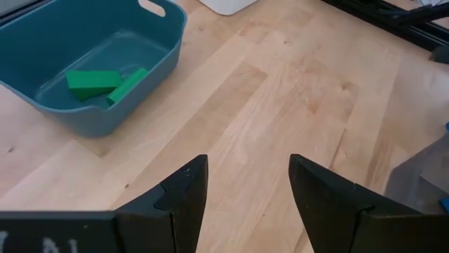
* **fingertip distance (the teal bin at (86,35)):** 12.9 inches
